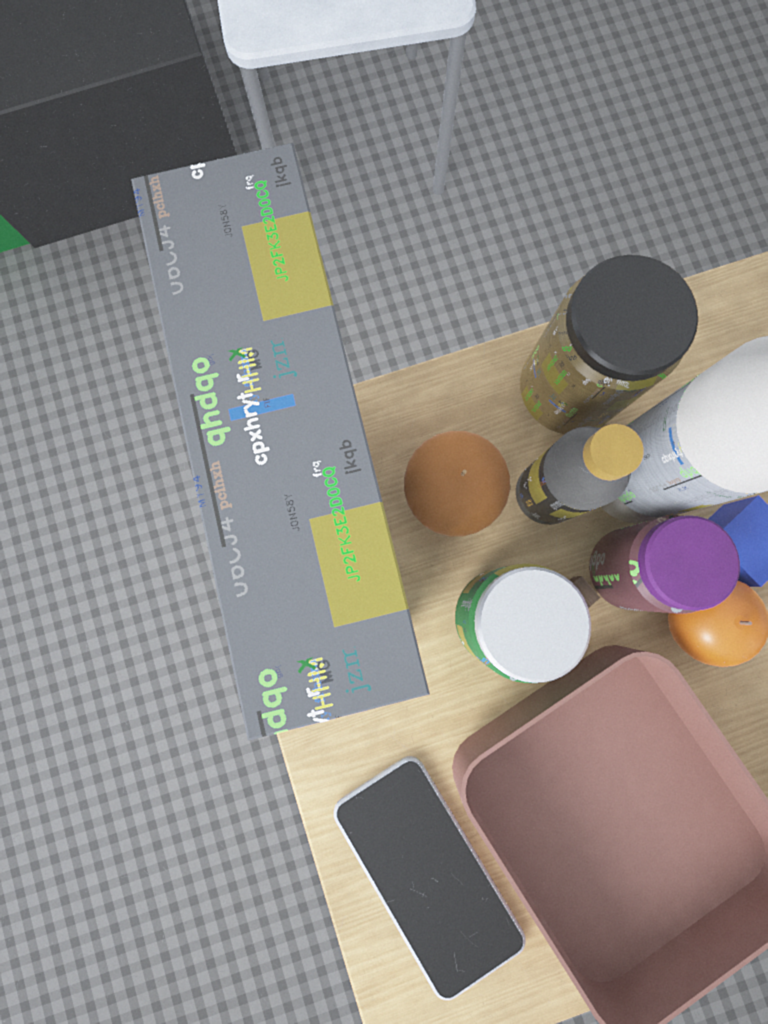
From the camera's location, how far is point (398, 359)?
144.0cm

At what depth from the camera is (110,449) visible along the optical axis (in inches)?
55.65

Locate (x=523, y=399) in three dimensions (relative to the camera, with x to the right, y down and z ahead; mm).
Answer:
(113, -91, 490)

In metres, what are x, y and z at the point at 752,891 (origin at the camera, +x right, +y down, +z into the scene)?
(0.266, 0.274, 0.437)

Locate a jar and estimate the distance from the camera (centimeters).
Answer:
(524, 622), 37.2 centimeters

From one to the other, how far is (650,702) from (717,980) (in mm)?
172

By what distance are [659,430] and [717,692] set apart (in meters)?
0.23

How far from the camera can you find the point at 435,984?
43.3 cm

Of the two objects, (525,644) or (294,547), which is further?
(525,644)

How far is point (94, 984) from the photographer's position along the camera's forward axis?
1.26 metres

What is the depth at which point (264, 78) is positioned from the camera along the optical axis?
152.8cm

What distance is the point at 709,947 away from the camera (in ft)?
1.36

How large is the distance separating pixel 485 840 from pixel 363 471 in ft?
1.04

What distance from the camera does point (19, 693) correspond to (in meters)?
1.34

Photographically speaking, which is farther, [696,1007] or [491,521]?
[696,1007]

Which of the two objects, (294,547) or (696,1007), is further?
(696,1007)

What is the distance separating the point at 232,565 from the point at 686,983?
43.7 cm

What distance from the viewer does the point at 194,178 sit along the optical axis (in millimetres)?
211
